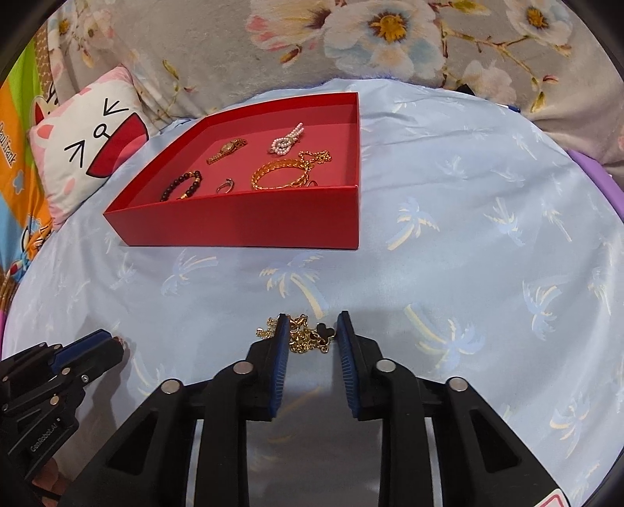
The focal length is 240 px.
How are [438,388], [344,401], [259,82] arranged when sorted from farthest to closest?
[259,82] → [344,401] → [438,388]

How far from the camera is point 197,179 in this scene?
0.820 ft

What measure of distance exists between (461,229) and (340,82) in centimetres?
35.8

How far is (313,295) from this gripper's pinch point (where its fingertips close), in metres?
0.021

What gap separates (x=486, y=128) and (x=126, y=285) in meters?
0.466

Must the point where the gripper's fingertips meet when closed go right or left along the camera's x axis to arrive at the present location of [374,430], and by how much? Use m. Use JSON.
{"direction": "right", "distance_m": 0.027}

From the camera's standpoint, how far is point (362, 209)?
0.182 meters

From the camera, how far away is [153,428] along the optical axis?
0.161 ft

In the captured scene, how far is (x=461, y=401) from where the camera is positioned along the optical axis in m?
0.055

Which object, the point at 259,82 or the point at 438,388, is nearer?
the point at 438,388

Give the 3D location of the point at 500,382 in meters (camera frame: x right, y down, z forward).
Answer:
(0.098, 0.063, 0.087)

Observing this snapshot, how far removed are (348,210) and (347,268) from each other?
0.038 m

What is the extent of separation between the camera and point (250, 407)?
65 millimetres

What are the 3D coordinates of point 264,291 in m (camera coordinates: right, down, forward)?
(-0.031, 0.018, 0.148)

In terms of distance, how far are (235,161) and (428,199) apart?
0.746 ft

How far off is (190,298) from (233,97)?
0.504m

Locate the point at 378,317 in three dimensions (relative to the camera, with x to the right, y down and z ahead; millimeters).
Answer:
(36, 30, 126)

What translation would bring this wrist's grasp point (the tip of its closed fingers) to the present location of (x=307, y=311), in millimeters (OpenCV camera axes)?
(-4, -9, 6)

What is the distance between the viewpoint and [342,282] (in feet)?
0.473

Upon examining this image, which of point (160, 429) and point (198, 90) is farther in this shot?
point (198, 90)

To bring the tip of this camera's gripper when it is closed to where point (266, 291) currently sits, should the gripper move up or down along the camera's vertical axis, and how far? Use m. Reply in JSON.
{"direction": "up", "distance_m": 0.018}

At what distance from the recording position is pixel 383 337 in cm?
11.9

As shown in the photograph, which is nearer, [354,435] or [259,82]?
[354,435]

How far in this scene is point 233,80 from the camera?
15.70 inches

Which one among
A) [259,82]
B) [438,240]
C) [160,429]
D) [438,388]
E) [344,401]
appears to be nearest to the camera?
[160,429]

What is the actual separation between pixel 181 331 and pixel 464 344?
16.9 centimetres

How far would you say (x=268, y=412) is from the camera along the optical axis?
6.5 centimetres
